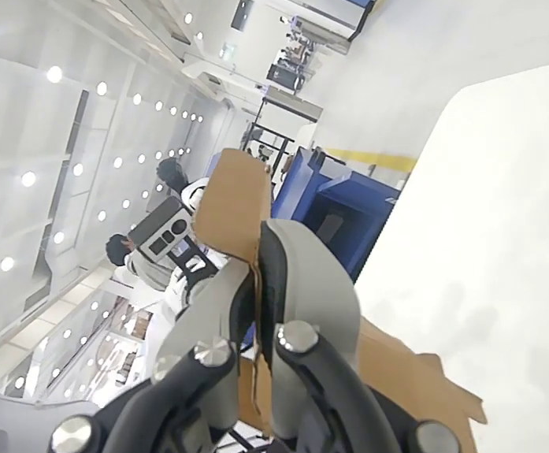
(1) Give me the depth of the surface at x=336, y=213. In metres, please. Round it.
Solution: Approximately 1.39 metres.
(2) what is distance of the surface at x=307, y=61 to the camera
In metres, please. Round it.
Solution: Somewhere near 6.70 metres.
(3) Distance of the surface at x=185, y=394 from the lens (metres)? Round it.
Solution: I'd say 0.08 metres.
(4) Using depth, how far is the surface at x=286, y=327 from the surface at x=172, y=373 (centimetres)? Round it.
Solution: I get 3 centimetres.
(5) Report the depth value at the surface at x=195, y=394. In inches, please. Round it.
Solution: Its depth is about 3 inches.
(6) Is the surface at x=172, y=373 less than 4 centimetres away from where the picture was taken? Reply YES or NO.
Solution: NO
